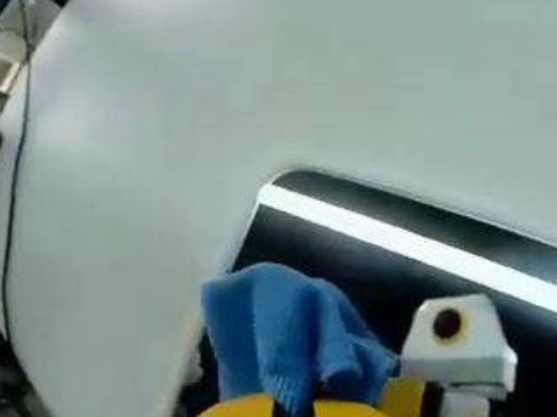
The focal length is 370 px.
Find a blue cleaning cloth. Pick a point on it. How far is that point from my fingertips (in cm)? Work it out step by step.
Where the fingertips would meet: at (308, 380), depth ~ 12.8 cm
Blue cleaning cloth: at (285, 330), depth ~ 10.9 cm
Ahead = object depth - fingertip depth = 10.9 - 12.8 = -1.9 cm
Right of the fingertips ~ -0.9 cm
Down from the fingertips ~ -2.5 cm
Straight-line distance = sqrt(ahead**2 + right**2 + down**2) = sqrt((-1.9)**2 + (-0.9)**2 + (-2.5)**2) = 3.3 cm
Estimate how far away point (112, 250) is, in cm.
20.4
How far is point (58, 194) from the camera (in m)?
0.25
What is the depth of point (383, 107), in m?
0.15
